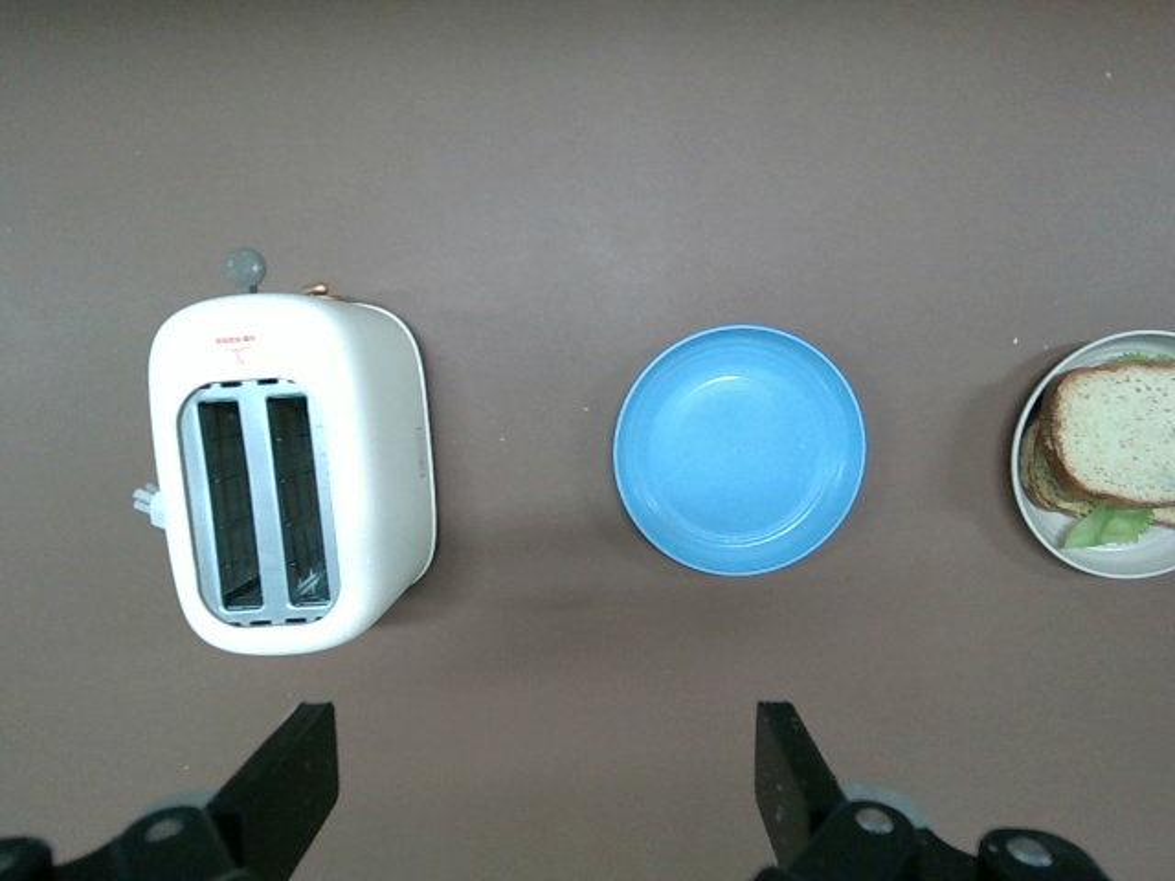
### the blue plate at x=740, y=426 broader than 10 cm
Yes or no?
Yes.

